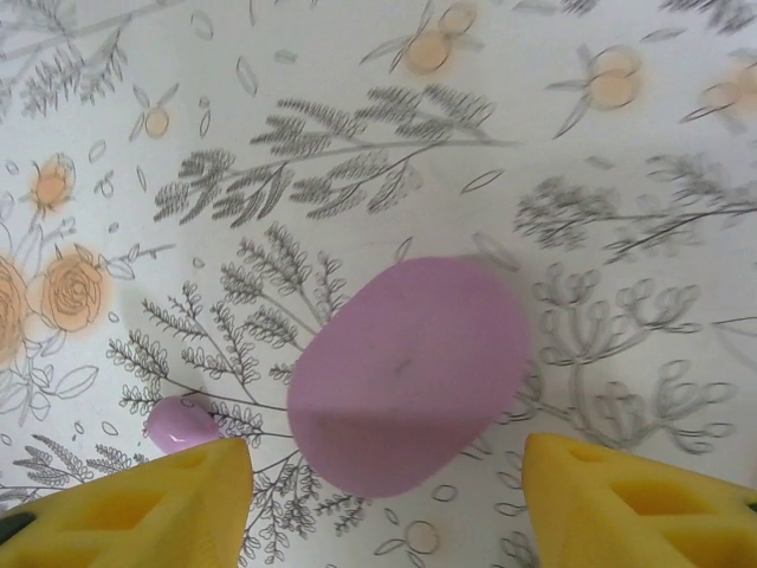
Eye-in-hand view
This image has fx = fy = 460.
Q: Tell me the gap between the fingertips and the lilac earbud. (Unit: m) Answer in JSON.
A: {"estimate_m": 0.076}
